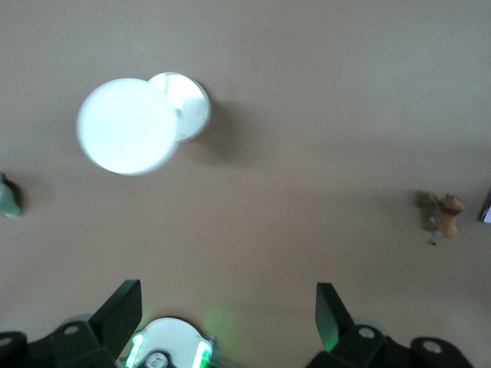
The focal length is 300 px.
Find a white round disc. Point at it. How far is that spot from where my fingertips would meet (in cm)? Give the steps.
Where the fingertips would meet: pixel (229, 299), depth ≈ 16.4 cm
White round disc: pixel (126, 129), depth ≈ 34.8 cm
Ahead = object depth - fingertip depth = 34.8 - 16.4 = 18.4 cm
Right of the fingertips ≈ -13.2 cm
Down from the fingertips ≈ -13.0 cm
Distance = √(ahead² + right² + down²) = √(18.4² + (-13.2)² + (-13.0)²) = 26.1 cm
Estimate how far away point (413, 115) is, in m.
0.53
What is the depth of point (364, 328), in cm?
10.6
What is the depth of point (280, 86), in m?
0.53
